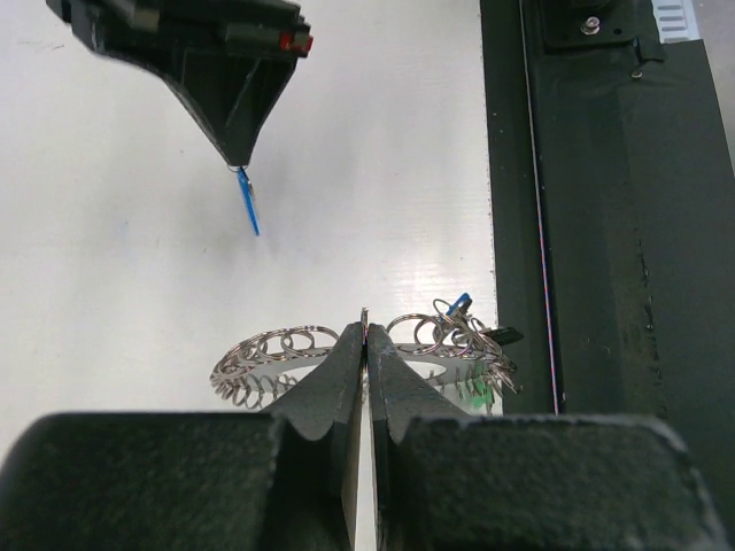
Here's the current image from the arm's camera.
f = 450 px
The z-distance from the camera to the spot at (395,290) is 13 in.
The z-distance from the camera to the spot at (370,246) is 13 in.
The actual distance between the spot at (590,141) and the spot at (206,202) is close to 12 in.
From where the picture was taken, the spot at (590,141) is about 13 in away.
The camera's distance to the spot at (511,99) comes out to 14 in.
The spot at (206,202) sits 15 in from the camera.
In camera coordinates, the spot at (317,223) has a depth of 14 in.
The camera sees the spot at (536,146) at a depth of 14 in.
